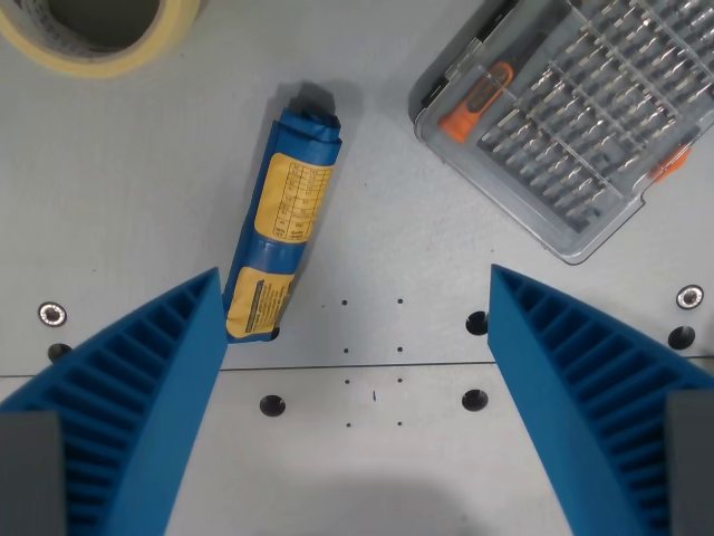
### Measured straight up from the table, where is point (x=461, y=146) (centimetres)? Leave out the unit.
1.7

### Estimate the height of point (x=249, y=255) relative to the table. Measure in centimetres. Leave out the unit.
2.9

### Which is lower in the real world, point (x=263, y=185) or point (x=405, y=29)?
point (x=405, y=29)

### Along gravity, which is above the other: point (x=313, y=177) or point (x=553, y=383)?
point (x=553, y=383)

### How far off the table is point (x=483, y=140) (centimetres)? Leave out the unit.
1.5

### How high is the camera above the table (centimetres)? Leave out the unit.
38.5

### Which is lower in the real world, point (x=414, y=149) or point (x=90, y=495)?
point (x=414, y=149)

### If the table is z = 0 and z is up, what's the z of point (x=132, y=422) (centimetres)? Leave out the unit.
29.9

